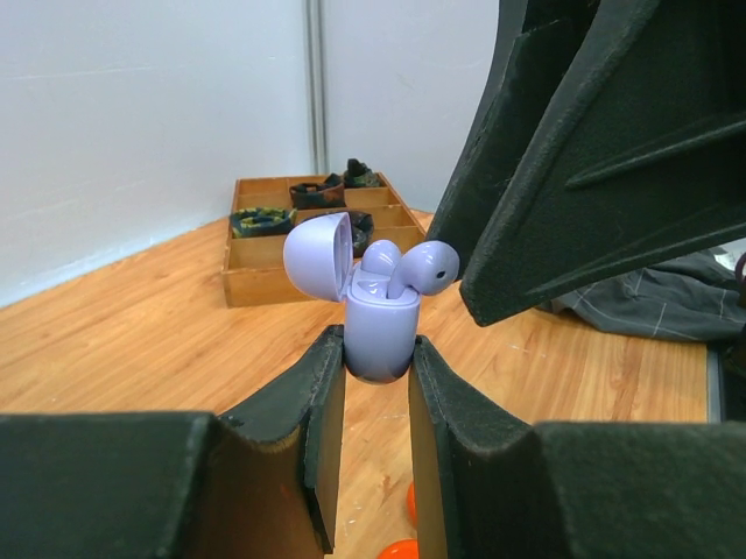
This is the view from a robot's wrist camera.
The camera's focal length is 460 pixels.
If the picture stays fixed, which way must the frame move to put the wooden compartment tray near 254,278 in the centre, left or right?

left

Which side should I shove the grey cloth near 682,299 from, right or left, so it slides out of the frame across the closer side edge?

left

